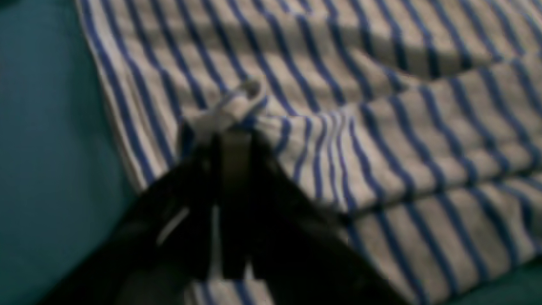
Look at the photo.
The depth of the spot at <530, 104> is 24.0 cm.
In this image, the depth of the spot at <106, 128> is roughly 22.1 cm.
The spot at <495, 41> appears at a camera distance of 26.5 cm.
Judging by eye, the spot at <351, 224> is 20.3 cm from the camera.
The direct distance between the spot at <495, 41> and the spot at <351, 224> works out to 17.1 cm.
The spot at <434, 285> sits 19.2 cm from the camera.
The spot at <248, 51> sits 25.0 cm from the camera.
